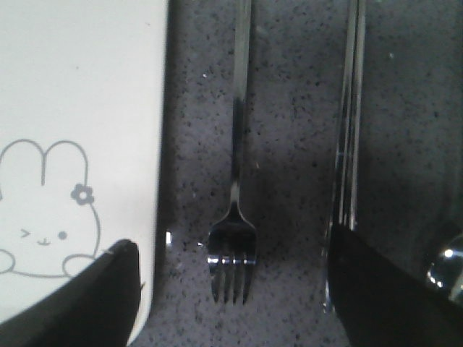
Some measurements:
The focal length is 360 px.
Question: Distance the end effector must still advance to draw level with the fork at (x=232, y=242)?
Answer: About 6.1cm.

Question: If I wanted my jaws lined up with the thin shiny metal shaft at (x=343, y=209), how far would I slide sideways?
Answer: Right: 5.6cm.

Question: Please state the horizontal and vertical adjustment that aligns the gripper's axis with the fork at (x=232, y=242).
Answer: Left: 0.2cm, down: 3.2cm.

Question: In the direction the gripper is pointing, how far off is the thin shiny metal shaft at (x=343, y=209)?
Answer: About 7.0cm.

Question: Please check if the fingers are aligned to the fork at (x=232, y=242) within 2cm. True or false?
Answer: False.

